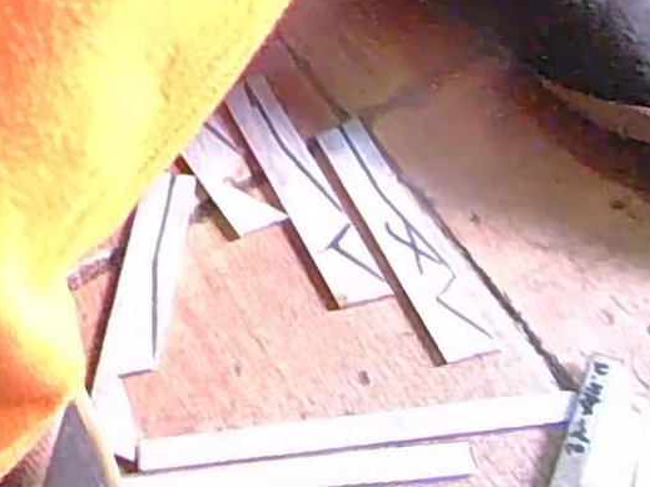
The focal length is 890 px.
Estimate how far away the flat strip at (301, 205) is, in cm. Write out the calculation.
Edges: (240, 82), (366, 303)
Real span ≈ 12.4 cm
Span in pixels = √((366 - 240)² + (303 - 82)²) = 254 px
Depth = focal length · real span / span in pixels = 890 · 12.4 / 254 = 43.4 cm
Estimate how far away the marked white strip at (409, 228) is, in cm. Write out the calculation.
Edges: (335, 127), (476, 356)
Real span ≈ 12.7 cm
Span in pixels = √((476 - 335)² + (356 - 127)²) = 269 px
Depth = focal length · real span / span in pixels = 890 · 12.7 / 269 = 42.0 cm
